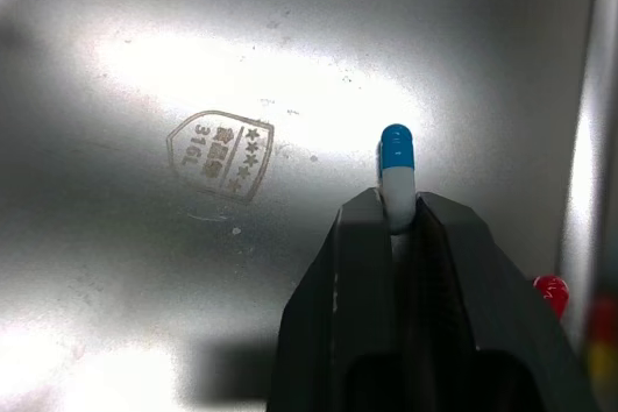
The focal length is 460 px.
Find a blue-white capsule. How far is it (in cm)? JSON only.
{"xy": [396, 142], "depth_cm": 10.1}
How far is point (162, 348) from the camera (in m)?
0.095
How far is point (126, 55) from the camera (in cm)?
11.0
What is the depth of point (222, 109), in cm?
11.0
